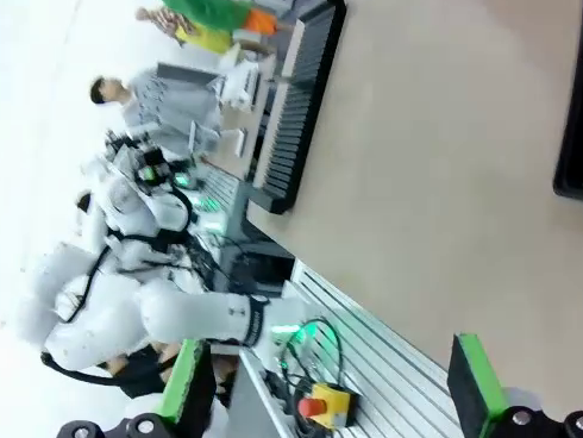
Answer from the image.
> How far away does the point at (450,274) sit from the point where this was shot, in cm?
It's roughly 42.1 cm from the lens.
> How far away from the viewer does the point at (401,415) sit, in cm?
Around 64.9 cm.
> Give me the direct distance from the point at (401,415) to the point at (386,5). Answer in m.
They're about 0.700 m apart.
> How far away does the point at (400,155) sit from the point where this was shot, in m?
Close to 0.551 m.
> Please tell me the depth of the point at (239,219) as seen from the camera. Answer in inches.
Maybe 82.5 in.
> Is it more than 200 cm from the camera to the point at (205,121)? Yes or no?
Yes
